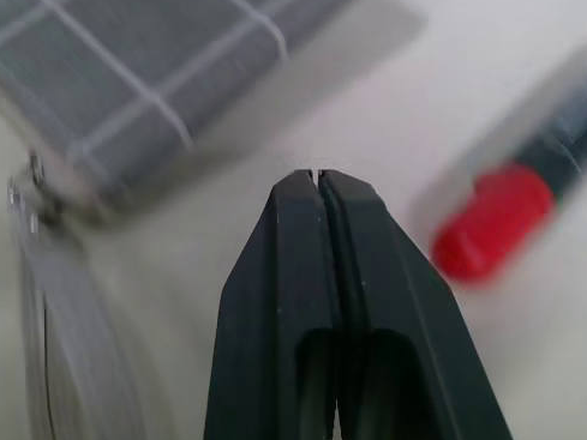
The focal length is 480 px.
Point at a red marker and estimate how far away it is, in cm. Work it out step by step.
Position in the image: (516, 197)
Edge pixels: (530, 140), (574, 183)
Apparent size = √((574 − 530)² + (183 − 140)²) = 62 px
True size ≈ 1.6 cm
Distance = focal length × true size / apparent size = 480 × 1.6 / 62 = 12.4 cm
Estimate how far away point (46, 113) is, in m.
0.104
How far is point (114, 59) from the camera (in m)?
0.113
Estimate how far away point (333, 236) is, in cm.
7.1
